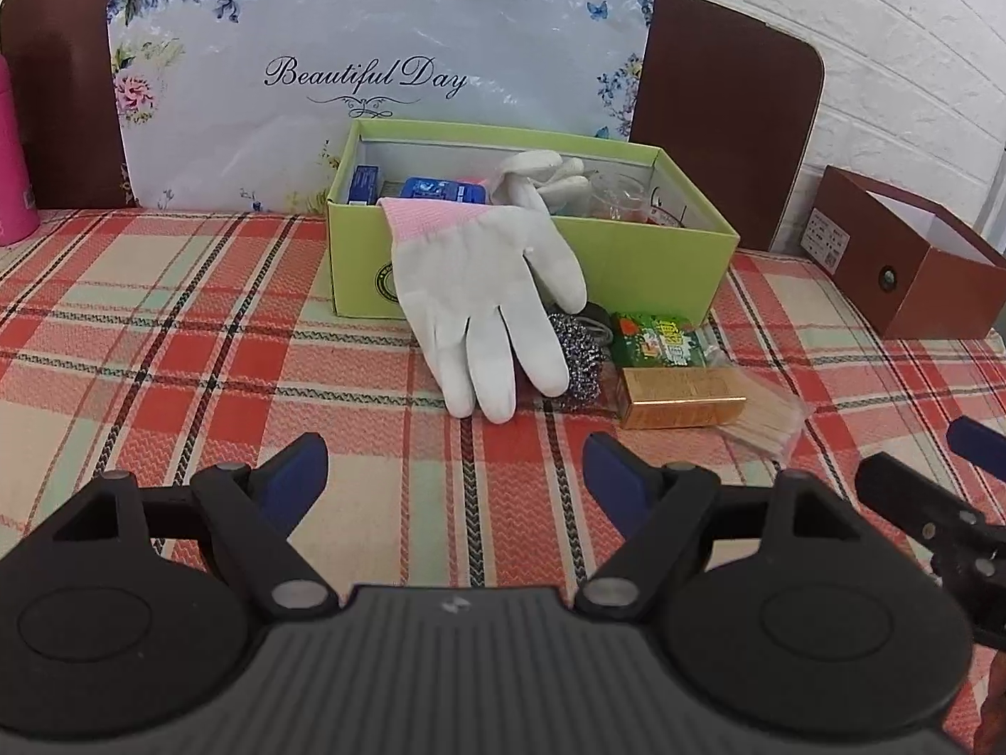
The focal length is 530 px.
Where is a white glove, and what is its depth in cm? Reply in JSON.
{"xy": [463, 281], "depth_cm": 30.3}
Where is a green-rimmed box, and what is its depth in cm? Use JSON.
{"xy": [638, 268], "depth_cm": 33.7}
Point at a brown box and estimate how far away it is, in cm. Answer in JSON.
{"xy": [906, 262], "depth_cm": 35.9}
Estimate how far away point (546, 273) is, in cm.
30.8
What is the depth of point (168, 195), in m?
0.461
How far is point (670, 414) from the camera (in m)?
0.295
